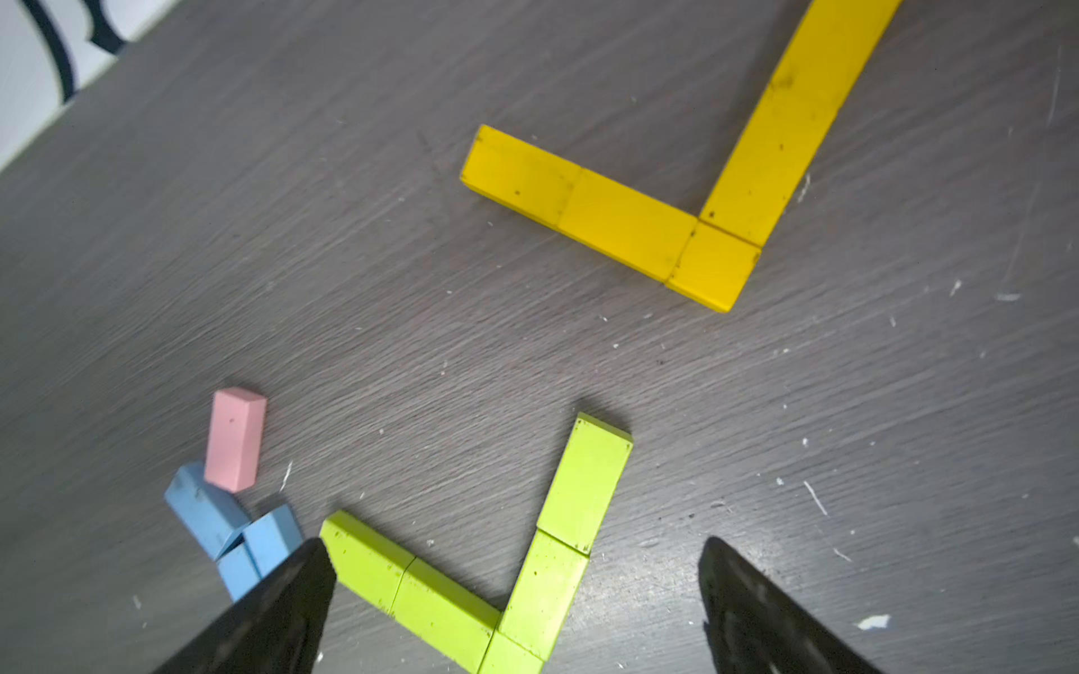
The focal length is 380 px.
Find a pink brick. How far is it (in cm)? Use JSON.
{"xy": [237, 415], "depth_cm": 25.6}
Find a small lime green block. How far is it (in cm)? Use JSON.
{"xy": [368, 560], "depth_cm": 23.2}
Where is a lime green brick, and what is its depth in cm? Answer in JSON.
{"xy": [552, 572], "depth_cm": 20.1}
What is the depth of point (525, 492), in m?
0.220
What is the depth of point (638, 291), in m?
0.199
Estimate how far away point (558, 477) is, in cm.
19.9
